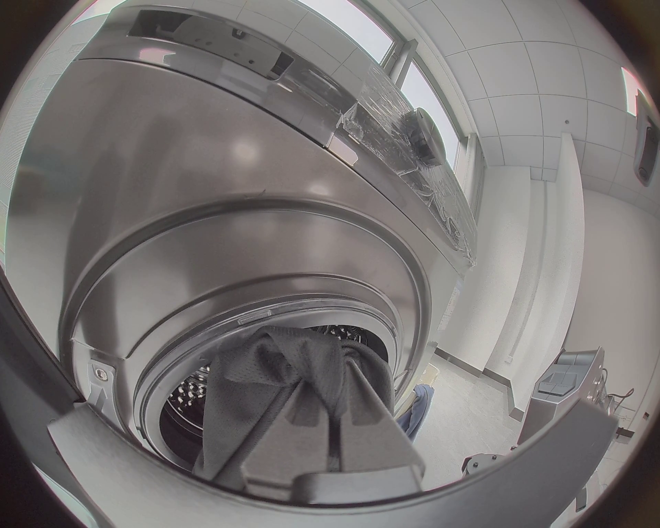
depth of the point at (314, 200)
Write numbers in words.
ten centimetres

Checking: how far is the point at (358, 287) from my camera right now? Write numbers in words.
sixteen centimetres

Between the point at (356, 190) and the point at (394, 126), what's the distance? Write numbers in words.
seven centimetres

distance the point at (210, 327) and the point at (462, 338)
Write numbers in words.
two hundred forty-six centimetres

